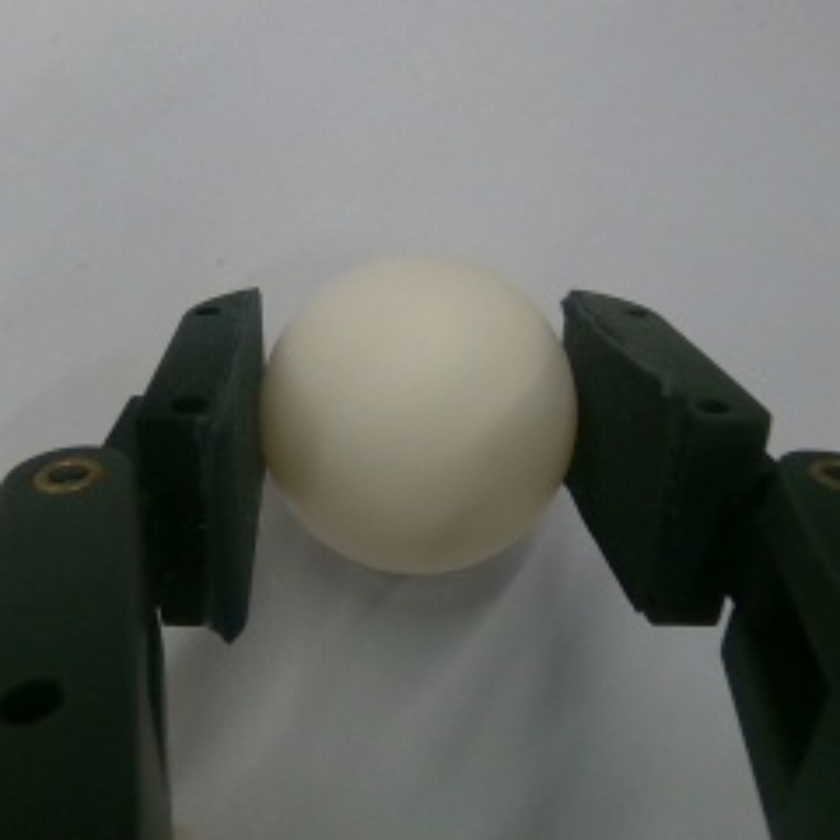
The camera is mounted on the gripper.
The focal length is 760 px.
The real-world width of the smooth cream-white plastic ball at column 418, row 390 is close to 1.4 inches.
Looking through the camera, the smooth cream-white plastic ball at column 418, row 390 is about 3.0 inches away.
